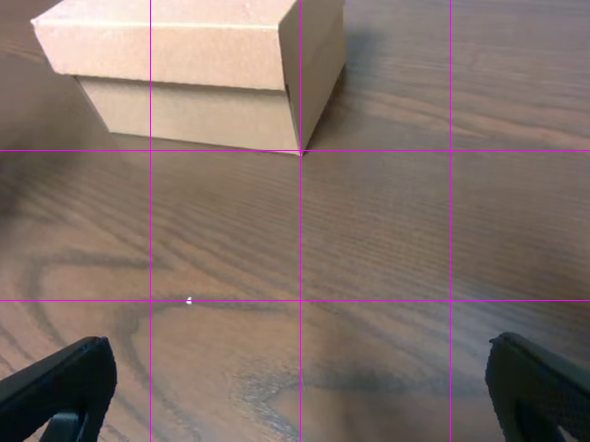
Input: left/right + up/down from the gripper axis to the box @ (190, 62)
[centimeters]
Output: left 7.1 and up 5.7
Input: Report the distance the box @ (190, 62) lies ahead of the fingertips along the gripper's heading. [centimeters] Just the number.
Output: 20.9
